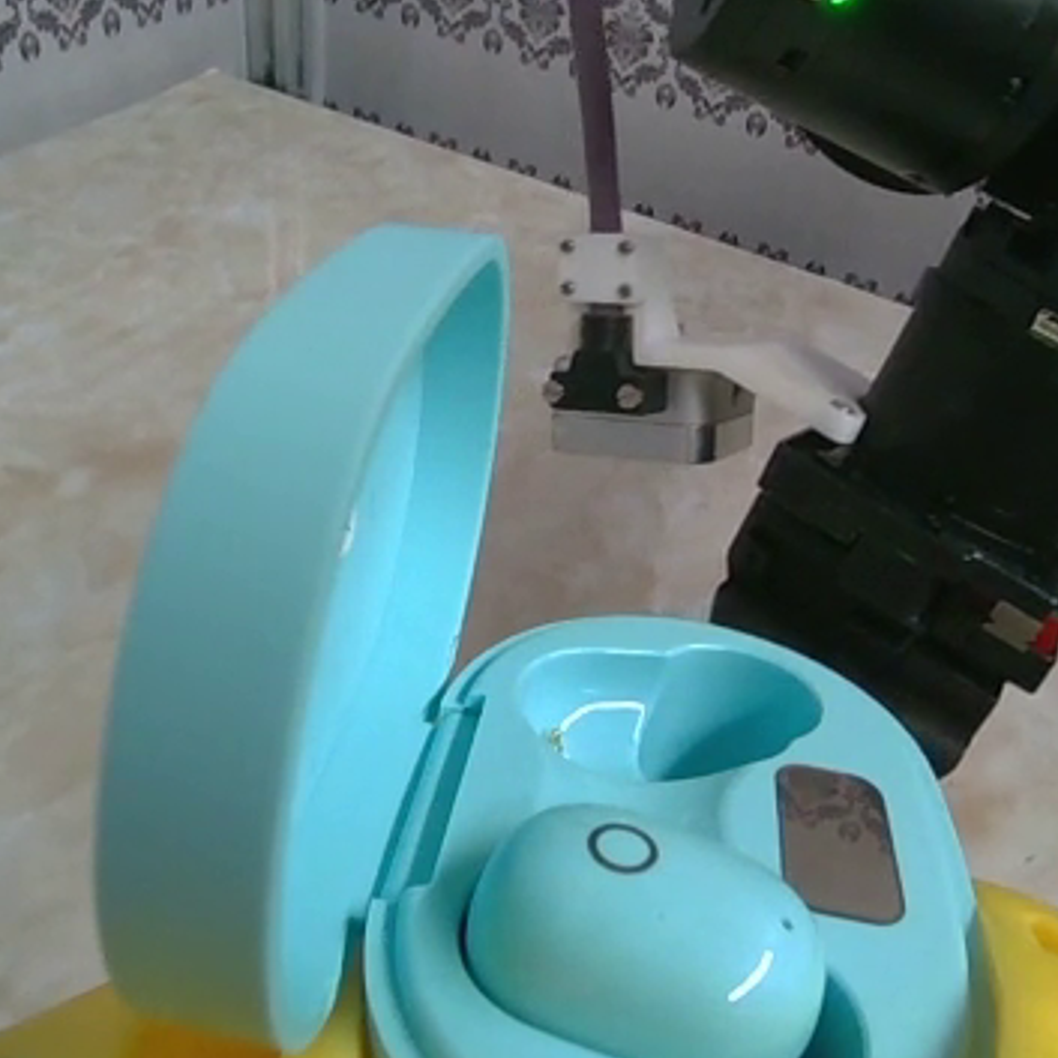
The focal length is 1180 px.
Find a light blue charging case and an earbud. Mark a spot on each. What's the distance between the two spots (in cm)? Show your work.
Light blue charging case: pixel (313, 618), depth ≈ 5.4 cm
Earbud: pixel (624, 933), depth ≈ 6.4 cm
Difference across the image ≈ 2.3 cm
Depth difference = 6.4 - 5.4 = 1.0 cm
Distance = √(difference across the image² + depth difference²) = √(2.3² + 1.0²) = 2.5 cm
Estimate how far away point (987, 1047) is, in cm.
6.8
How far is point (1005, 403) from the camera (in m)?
0.229
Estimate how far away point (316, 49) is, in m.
0.786
